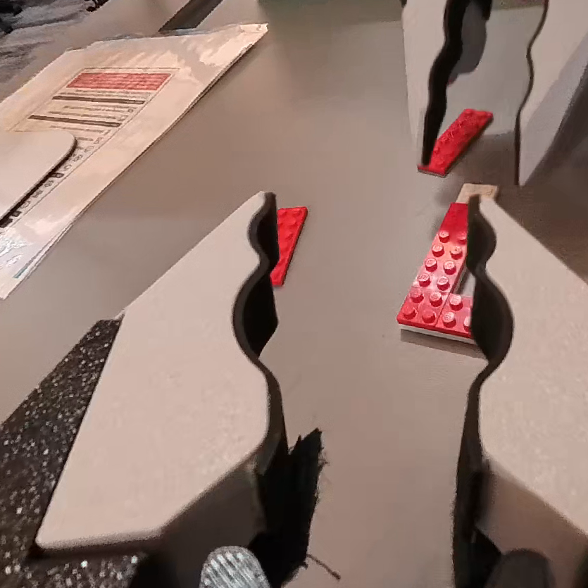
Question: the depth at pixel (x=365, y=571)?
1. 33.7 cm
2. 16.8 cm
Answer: 2

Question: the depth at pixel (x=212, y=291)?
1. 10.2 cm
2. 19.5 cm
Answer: 1

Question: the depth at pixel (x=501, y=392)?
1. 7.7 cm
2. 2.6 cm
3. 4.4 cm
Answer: 1

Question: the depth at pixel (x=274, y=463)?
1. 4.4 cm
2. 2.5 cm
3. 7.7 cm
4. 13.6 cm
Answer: 3

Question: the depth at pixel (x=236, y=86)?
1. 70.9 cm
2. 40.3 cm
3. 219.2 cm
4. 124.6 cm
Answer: 2

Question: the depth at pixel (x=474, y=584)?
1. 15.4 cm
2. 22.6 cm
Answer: 1

